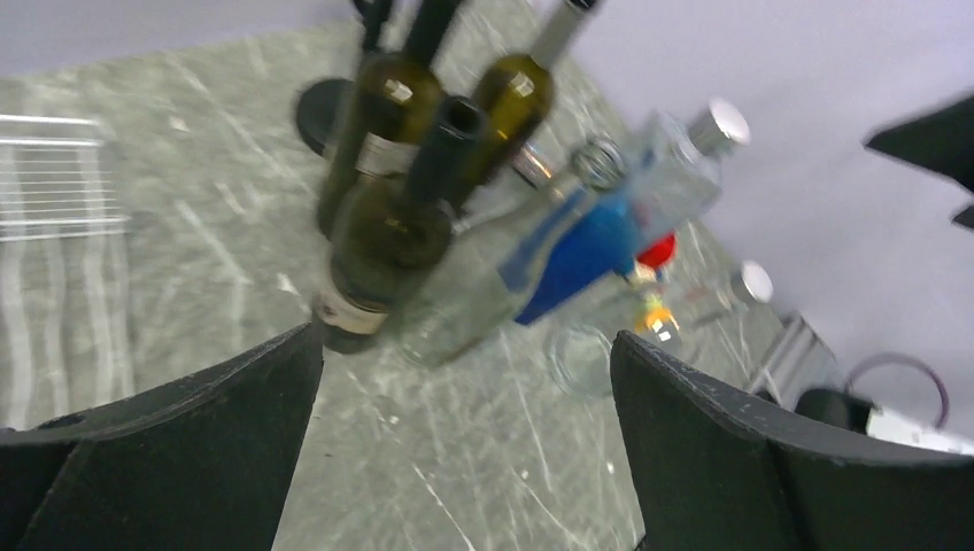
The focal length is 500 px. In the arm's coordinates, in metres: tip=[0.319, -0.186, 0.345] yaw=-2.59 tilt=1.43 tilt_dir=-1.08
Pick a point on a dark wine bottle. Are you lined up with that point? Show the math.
Dark wine bottle: pixel (512, 94)
Spot straight below the gripper: (316, 480)
Offset right in the image ≈ 0.083 m
Offset up in the image ≈ 0.287 m
Image right, in the arm's axes = (cos(yaw), sin(yaw)) = (cos(-2.59), sin(-2.59)) = (-0.852, -0.524)
Image up, in the arm's axes = (-sin(yaw), cos(yaw)) = (0.524, -0.852)
Move = offset right × image right + offset up × image up = 0.083 × (-0.852, -0.524) + 0.287 × (0.524, -0.852) = (0.080, -0.288) m
Target = tip + move = (0.319, -0.186) + (0.080, -0.288) = (0.399, -0.474) m
Length of the move = √(0.080² + (-0.288)²) = 0.299 m
Lined up (within 0.02 m)? 0.299 ≥ 0.02, so no
